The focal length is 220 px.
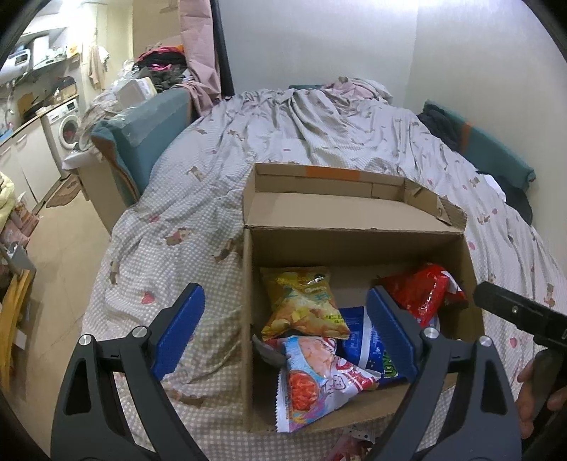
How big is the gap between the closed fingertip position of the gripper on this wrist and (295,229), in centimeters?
7.8

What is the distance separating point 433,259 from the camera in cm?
28.0

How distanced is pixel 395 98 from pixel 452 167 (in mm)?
1160

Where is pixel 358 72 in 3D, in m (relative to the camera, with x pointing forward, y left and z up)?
(1.241, -0.537, 1.134)

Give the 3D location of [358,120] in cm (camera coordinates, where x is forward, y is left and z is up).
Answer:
(95.3, -36.4, 53.0)

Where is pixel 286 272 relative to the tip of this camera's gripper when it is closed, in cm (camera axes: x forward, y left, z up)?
(13.3, -0.3, -2.1)

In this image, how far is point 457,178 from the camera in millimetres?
552

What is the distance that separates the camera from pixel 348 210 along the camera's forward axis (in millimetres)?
269

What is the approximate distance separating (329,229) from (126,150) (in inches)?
15.29

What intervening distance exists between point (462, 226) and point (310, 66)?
58.38 inches

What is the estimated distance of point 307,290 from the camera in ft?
0.76

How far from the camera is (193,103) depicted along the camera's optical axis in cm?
68.0

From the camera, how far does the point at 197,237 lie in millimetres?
355

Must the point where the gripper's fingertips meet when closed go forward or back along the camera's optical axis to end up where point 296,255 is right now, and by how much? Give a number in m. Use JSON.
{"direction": "forward", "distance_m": 0.120}

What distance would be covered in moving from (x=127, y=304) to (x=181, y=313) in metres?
0.28

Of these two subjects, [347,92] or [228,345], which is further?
[347,92]

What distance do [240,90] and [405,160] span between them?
1.16 m

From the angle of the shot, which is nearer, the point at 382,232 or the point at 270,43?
the point at 382,232

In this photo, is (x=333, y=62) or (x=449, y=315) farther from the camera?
(x=333, y=62)

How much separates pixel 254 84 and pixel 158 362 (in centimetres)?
156.1

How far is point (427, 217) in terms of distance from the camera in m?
0.28

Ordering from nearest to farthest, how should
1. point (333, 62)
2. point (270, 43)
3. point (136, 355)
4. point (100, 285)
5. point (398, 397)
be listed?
point (136, 355)
point (398, 397)
point (100, 285)
point (270, 43)
point (333, 62)

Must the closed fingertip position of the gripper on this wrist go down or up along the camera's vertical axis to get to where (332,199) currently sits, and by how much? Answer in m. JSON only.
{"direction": "up", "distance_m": 0.077}

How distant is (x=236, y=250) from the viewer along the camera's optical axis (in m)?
0.34

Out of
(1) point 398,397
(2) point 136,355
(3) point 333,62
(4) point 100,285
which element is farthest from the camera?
(3) point 333,62

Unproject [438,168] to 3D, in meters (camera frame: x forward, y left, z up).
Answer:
(0.599, -0.529, 0.203)

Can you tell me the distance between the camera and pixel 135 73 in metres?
0.49
